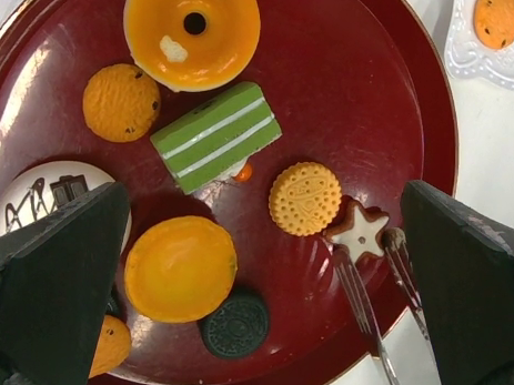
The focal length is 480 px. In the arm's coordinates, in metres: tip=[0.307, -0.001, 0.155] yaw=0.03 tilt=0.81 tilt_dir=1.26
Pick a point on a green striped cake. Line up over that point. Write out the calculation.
Green striped cake: at (208, 142)
Spot straight below the gripper: (194, 138)
Offset right in the image ≈ 0.007 m
Offset up in the image ≈ -0.003 m
Image right, in the arm's axes = (cos(yaw), sin(yaw)) = (cos(0.03), sin(0.03)) = (1.000, 0.030)
Image up, in the arm's axes = (-sin(yaw), cos(yaw)) = (-0.030, 1.000)
Move = offset right * image right + offset up * image up = 0.007 * (1.000, 0.030) + (-0.003) * (-0.030, 1.000) = (0.007, -0.003) m
Target = tip + move = (0.307, -0.001) + (0.007, -0.003) = (0.314, -0.004) m
Length of the move = sqrt(0.007^2 + (-0.003)^2) = 0.008 m
Already lined up (within 0.02 m)? 0.008 < 0.02, so yes
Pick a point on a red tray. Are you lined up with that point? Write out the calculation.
Red tray: at (345, 68)
Spot straight below the gripper: (194, 138)
Offset right in the image ≈ 0.104 m
Offset up in the image ≈ 0.037 m
Image right, in the arm's axes = (cos(yaw), sin(yaw)) = (cos(0.03), sin(0.03)) = (1.000, 0.030)
Image up, in the arm's axes = (-sin(yaw), cos(yaw)) = (-0.030, 1.000)
Move = offset right * image right + offset up * image up = 0.104 * (1.000, 0.030) + 0.037 * (-0.030, 1.000) = (0.103, 0.040) m
Target = tip + move = (0.307, -0.001) + (0.103, 0.040) = (0.410, 0.039) m
Length of the move = sqrt(0.103^2 + 0.040^2) = 0.110 m
Lined up (within 0.02 m)? 0.110 >= 0.02, so no
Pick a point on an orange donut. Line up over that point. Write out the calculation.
Orange donut: at (191, 7)
Spot straight below the gripper: (194, 138)
Offset right in the image ≈ -0.001 m
Offset up in the image ≈ 0.068 m
Image right, in the arm's axes = (cos(yaw), sin(yaw)) = (cos(0.03), sin(0.03)) = (1.000, 0.030)
Image up, in the arm's axes = (-sin(yaw), cos(yaw)) = (-0.030, 1.000)
Move = offset right * image right + offset up * image up = -0.001 * (1.000, 0.030) + 0.068 * (-0.030, 1.000) = (-0.003, 0.068) m
Target = tip + move = (0.307, -0.001) + (-0.003, 0.068) = (0.304, 0.067) m
Length of the move = sqrt((-0.003)^2 + 0.068^2) = 0.068 m
Already lined up (within 0.02 m)? 0.068 >= 0.02, so no
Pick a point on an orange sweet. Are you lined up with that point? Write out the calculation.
Orange sweet: at (181, 256)
Spot straight below the gripper: (194, 138)
Offset right in the image ≈ -0.009 m
Offset up in the image ≈ -0.066 m
Image right, in the arm's axes = (cos(yaw), sin(yaw)) = (cos(0.03), sin(0.03)) = (1.000, 0.030)
Image up, in the arm's axes = (-sin(yaw), cos(yaw)) = (-0.030, 1.000)
Move = offset right * image right + offset up * image up = -0.009 * (1.000, 0.030) + (-0.066) * (-0.030, 1.000) = (-0.007, -0.066) m
Target = tip + move = (0.307, -0.001) + (-0.007, -0.066) = (0.300, -0.067) m
Length of the move = sqrt((-0.007)^2 + (-0.066)^2) = 0.066 m
Lined up (within 0.02 m)? 0.066 >= 0.02, so no
